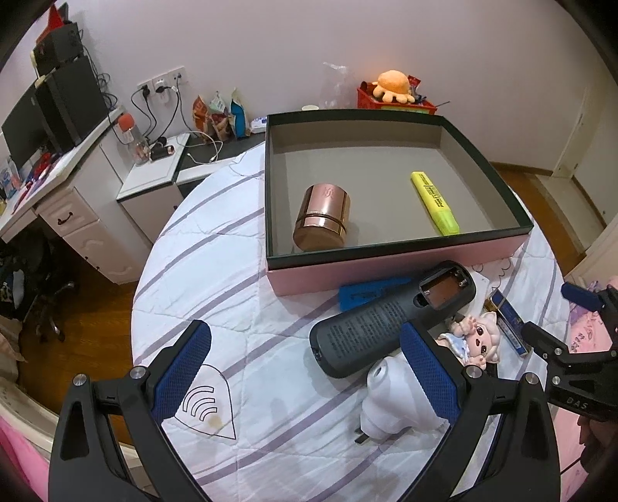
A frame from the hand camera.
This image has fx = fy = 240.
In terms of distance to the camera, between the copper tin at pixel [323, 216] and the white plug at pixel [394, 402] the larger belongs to the copper tin.
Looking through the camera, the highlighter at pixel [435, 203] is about 9.4 inches away.
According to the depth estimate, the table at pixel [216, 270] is 8.8 inches from the camera.
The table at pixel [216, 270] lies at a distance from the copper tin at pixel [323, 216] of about 4.5 inches.
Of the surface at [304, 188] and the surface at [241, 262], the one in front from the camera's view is the surface at [241, 262].
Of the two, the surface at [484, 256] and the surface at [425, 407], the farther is the surface at [484, 256].
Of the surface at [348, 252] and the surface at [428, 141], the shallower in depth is the surface at [348, 252].
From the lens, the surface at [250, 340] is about 7.3 inches away.
